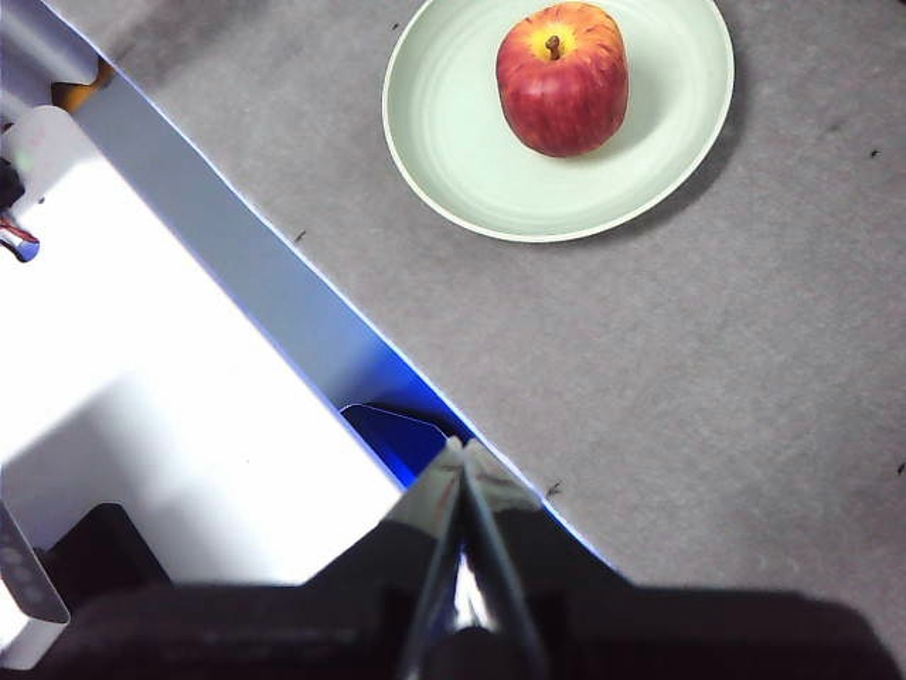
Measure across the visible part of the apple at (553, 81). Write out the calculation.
Real span ≈ 6.5 cm
Endpoints: (498, 90), (627, 70)
Span in the image = √((627 - 498)² + (90 - 70)²) = 131 px
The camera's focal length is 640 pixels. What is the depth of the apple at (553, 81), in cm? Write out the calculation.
Distance from the camera = focal length × real span / span in the image = 640 × 6.5 / 131 = 31.8 cm
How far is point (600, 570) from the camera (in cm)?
8.4
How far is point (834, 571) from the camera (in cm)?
29.5
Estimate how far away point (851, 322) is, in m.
0.322
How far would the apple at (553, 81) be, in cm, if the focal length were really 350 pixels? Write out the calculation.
Distance from the camera = focal length × real span / span in the image = 350 × 6.5 / 131 = 17.4 cm
